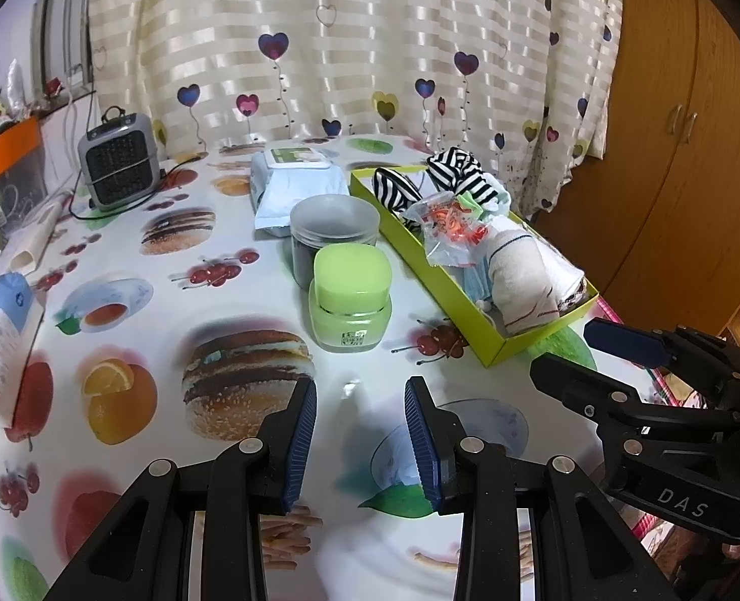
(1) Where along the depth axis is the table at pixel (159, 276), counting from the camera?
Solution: The camera is 24.7cm from the table at pixel (159, 276).
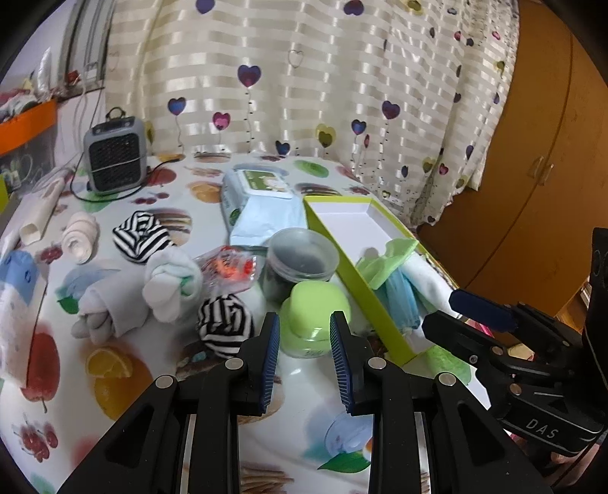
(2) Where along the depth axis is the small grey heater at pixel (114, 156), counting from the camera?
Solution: The camera is 26.0cm from the small grey heater at pixel (114, 156).
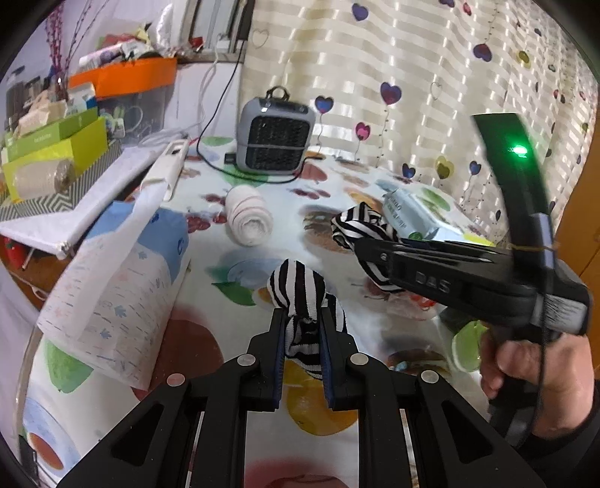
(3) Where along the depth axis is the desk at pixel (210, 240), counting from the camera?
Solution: The camera is 24.6cm from the desk at pixel (210, 240).
